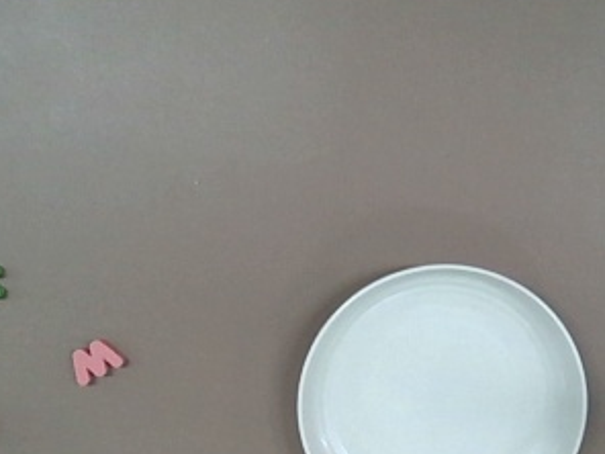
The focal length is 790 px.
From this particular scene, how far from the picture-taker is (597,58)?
0.529m

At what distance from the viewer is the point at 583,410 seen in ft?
1.687

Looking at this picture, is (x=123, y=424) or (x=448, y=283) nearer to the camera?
(x=448, y=283)

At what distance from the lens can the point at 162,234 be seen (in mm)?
557

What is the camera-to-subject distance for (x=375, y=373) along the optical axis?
1.787 feet

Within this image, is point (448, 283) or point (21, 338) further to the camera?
point (21, 338)

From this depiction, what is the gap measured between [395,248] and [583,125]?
151 millimetres

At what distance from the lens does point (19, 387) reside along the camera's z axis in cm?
57.1

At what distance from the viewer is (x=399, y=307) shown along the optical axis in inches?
21.21

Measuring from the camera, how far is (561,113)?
532 mm

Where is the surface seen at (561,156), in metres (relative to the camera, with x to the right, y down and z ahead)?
(0.176, -0.048, 0.534)

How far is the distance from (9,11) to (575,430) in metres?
0.471

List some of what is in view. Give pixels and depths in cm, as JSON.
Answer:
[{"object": "beige plate", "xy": [442, 405], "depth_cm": 54.3}]

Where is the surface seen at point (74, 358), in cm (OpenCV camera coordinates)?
(-15.9, 9.4, 56.3)

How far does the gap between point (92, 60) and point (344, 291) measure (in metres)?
0.227

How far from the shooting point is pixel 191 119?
552 mm

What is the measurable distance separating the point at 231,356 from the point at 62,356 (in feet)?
0.394
